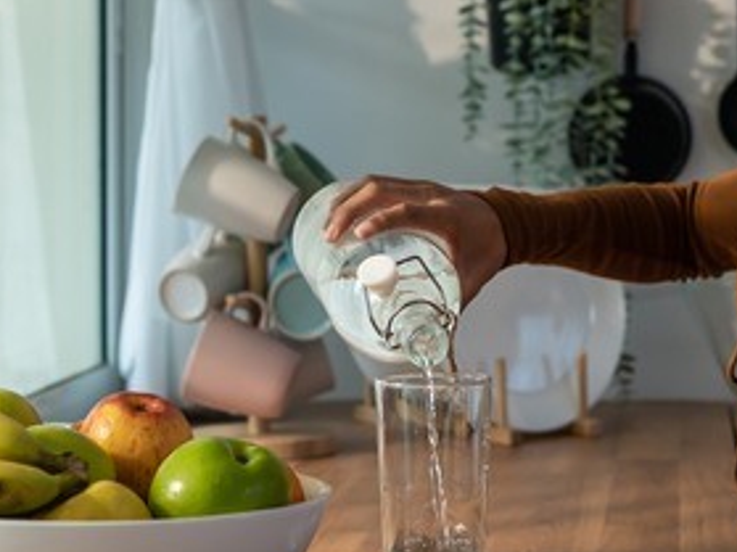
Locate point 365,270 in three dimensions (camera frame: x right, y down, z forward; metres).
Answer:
(0.00, 0.00, 1.36)

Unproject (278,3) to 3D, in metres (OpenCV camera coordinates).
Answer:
(-0.12, -0.38, 2.73)

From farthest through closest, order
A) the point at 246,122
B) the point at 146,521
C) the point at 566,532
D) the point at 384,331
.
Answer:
the point at 246,122
the point at 566,532
the point at 384,331
the point at 146,521

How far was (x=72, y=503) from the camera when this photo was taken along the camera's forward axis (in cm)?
123

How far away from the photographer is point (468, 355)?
2.37 meters

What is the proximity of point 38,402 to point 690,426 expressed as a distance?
791 mm

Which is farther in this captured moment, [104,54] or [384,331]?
[104,54]

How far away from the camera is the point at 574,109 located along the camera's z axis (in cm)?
265

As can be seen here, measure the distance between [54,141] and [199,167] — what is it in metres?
0.30

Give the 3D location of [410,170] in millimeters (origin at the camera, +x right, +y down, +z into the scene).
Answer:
(58, -146, 2726)

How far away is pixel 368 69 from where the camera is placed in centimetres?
273

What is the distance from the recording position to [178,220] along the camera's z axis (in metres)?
2.47

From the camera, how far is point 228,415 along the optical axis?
2452 millimetres

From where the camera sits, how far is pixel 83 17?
2.62 m

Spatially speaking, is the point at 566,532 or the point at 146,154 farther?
the point at 146,154

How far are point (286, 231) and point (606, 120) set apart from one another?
54 centimetres

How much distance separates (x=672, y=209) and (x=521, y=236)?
6.3 inches

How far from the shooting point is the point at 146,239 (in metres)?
2.47

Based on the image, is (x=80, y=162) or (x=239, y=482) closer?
(x=239, y=482)

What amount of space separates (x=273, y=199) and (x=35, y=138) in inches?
13.8

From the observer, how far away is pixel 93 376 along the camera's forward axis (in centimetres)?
256

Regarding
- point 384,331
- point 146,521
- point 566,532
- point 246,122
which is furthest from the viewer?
point 246,122

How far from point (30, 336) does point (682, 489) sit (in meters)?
0.84
